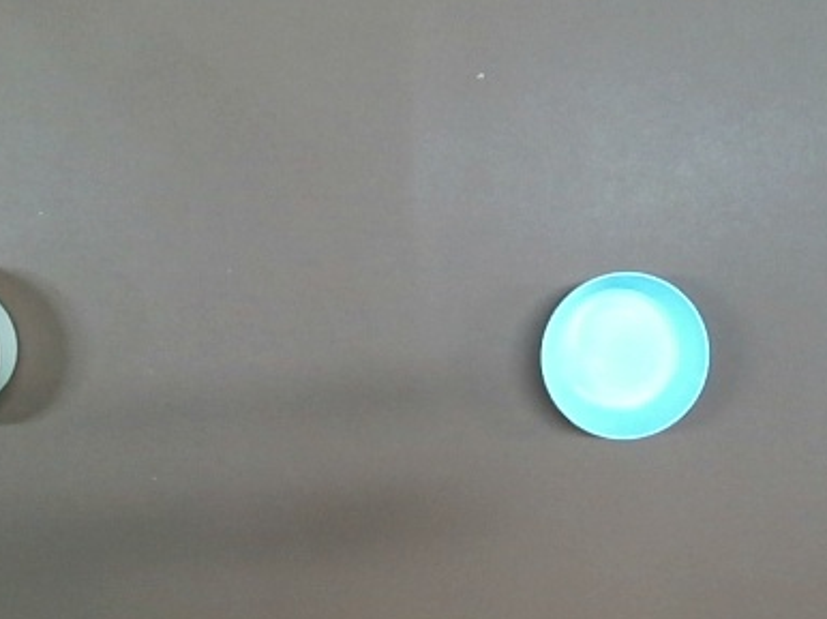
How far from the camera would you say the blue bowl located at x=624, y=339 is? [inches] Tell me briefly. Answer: From the lens, the blue bowl located at x=624, y=339 is about 24.7 inches away.
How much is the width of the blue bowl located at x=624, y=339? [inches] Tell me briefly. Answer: Measured across, the blue bowl located at x=624, y=339 comes to 4.8 inches.
